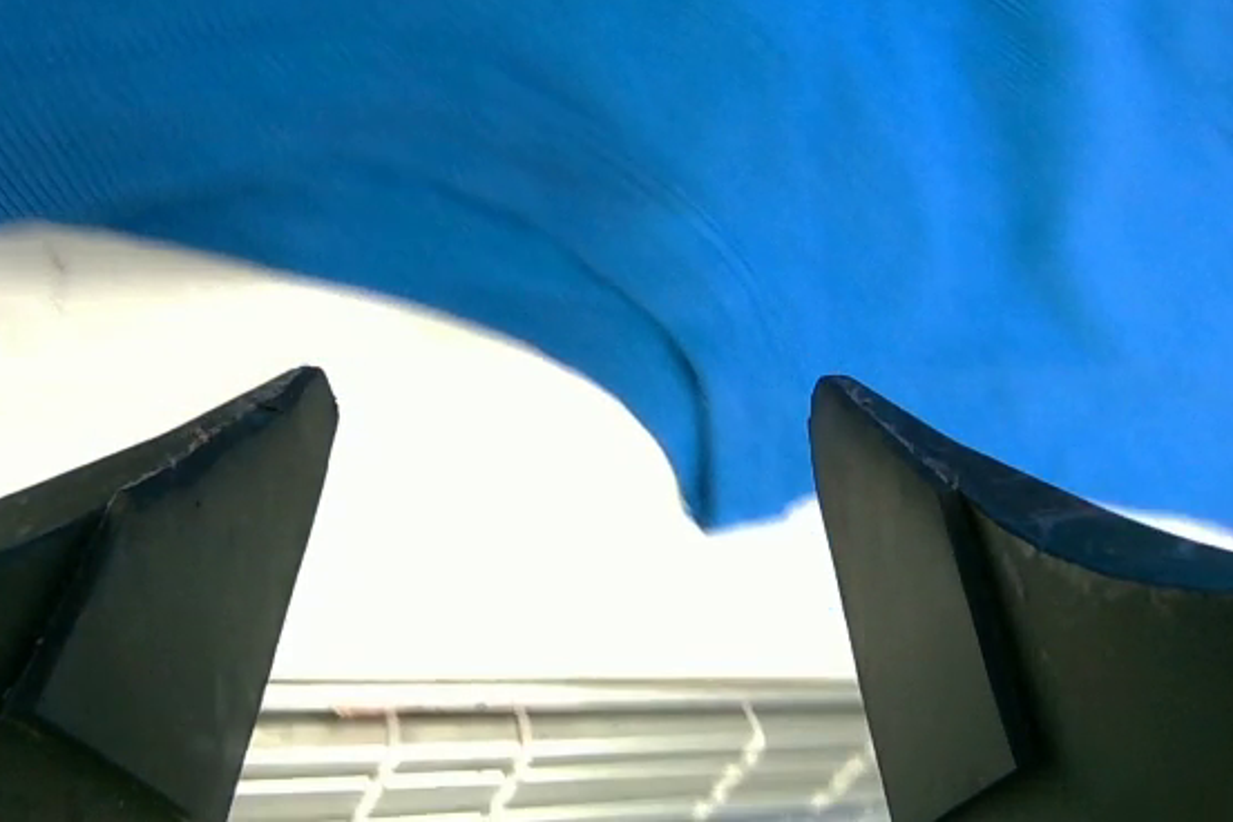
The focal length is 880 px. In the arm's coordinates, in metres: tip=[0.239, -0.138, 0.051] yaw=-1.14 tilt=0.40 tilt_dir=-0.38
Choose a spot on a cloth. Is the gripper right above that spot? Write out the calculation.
Cloth: pixel (736, 74)
Spot straight below the gripper: (517, 271)
Gap right in the image ≈ 0.043 m
Gap up in the image ≈ 0.038 m
Image right, in the arm's axes = (cos(yaw), sin(yaw)) = (cos(-1.14), sin(-1.14)) = (0.418, -0.909)
Image up, in the arm's axes = (-sin(yaw), cos(yaw)) = (0.909, 0.418)
Move = gap right × image right + gap up × image up = 0.043 × (0.418, -0.909) + 0.038 × (0.909, 0.418) = (0.053, -0.023) m
New position = tip + move = (0.239, -0.138) + (0.053, -0.023) = (0.292, -0.161) m
Length of the move = √(0.053² + (-0.023)²) = 0.058 m
Lined up (within 0.02 m)? 0.058 ≥ 0.02, so no
